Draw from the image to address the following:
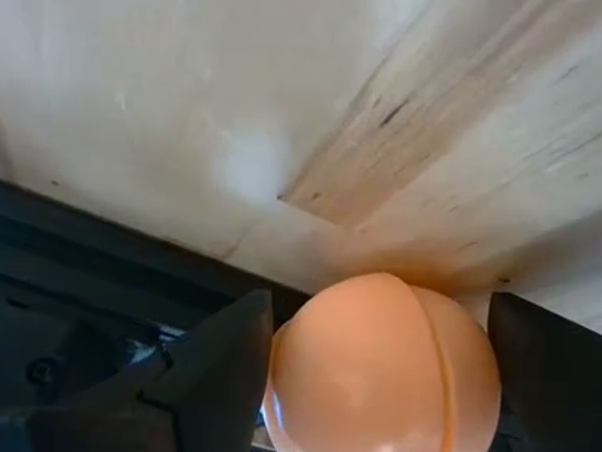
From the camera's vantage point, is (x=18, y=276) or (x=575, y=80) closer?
(x=575, y=80)

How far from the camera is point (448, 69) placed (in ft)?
0.202

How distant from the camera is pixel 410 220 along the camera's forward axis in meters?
0.096

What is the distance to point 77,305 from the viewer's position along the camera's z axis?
0.399 feet

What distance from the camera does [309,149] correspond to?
0.084m

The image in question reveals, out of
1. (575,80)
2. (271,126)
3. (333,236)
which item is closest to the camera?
(575,80)

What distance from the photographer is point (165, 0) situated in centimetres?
6.4

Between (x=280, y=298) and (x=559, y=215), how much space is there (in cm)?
8.2

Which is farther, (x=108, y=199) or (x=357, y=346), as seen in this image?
(x=108, y=199)

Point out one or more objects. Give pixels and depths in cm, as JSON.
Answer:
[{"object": "peach-coloured ball", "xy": [378, 391], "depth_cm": 9.5}]

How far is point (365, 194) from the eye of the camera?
92 millimetres

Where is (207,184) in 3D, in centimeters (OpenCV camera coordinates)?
(-2.0, -0.9, 10.3)

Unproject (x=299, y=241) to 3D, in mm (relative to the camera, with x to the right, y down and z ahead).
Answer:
(0, 4, 116)

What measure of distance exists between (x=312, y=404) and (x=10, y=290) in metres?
0.076

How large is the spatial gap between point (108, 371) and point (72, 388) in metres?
0.014

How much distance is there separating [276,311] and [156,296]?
3.3 cm

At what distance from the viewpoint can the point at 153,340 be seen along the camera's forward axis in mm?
140

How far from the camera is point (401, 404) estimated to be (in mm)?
93
